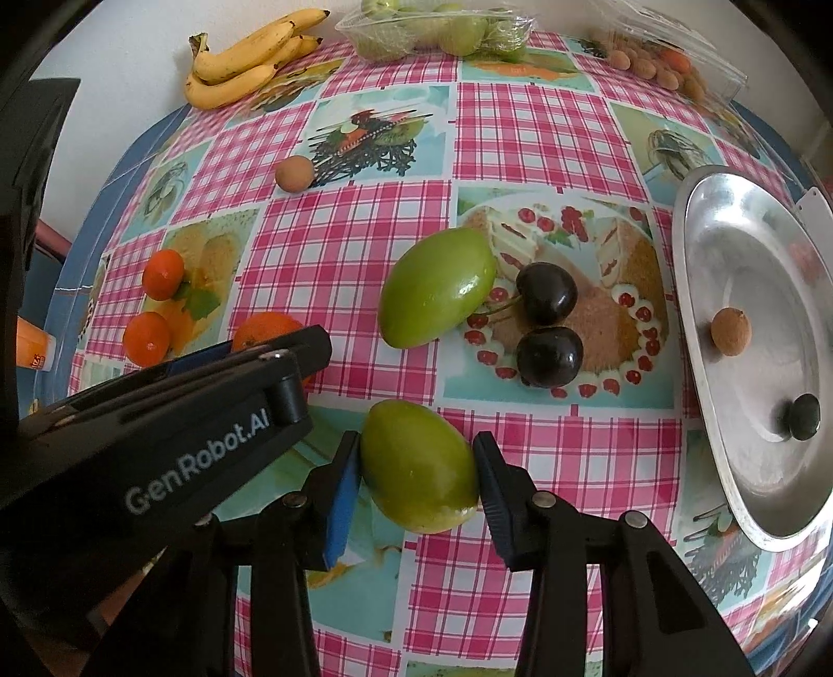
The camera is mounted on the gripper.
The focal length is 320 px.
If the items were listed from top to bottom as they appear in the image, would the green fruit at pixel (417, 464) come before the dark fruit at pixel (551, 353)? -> no
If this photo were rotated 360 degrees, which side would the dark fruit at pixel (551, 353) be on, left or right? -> right
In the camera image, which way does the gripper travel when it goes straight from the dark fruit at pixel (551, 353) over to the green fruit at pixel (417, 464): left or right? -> left
